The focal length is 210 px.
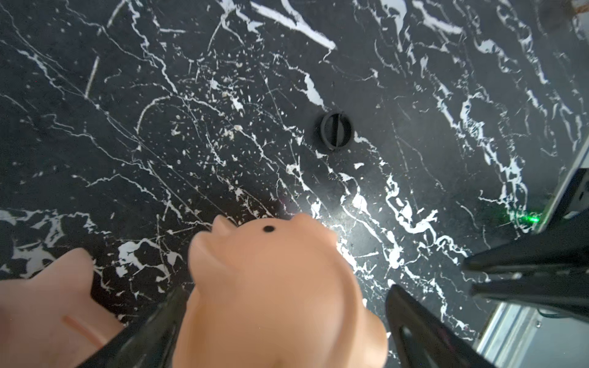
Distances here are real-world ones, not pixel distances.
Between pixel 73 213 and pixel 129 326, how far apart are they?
0.388 feet

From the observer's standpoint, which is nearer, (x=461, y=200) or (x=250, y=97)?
(x=250, y=97)

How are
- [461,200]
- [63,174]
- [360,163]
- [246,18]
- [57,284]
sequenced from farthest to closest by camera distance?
[461,200] > [360,163] > [246,18] > [63,174] > [57,284]

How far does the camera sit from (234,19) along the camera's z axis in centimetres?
16.2

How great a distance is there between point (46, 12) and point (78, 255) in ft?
0.476

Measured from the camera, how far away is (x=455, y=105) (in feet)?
0.777

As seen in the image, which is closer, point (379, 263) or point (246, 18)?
point (246, 18)

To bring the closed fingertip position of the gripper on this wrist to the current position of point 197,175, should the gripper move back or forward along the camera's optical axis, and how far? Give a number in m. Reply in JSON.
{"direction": "forward", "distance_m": 0.065}

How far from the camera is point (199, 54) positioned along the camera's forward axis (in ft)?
0.513

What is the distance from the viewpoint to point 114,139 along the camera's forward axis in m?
0.144

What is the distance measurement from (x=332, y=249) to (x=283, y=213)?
0.077 metres

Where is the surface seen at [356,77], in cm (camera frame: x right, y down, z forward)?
(6.6, -9.2, 19.7)

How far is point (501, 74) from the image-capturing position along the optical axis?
0.844 feet

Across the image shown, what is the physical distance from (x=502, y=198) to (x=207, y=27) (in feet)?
1.259

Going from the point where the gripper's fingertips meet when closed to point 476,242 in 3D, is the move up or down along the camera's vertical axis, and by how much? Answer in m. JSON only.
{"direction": "down", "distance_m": 0.023}

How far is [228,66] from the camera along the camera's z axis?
0.534ft

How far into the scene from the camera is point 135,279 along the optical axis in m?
0.151

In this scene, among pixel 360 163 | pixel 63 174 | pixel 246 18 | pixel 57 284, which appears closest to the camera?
pixel 57 284

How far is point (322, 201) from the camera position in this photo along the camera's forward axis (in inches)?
7.60

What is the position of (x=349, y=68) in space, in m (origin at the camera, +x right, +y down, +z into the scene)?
(0.058, -0.099, 0.195)

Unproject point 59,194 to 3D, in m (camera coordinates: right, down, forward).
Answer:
(-0.151, 0.009, 0.136)

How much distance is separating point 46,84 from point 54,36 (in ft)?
0.095

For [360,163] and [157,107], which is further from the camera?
[360,163]

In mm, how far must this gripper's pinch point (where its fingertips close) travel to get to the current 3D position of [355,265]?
135

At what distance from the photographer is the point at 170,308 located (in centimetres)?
8.1

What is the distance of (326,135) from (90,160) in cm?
17.7

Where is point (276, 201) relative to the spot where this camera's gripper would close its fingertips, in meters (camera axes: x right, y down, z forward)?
(-0.010, -0.033, 0.085)
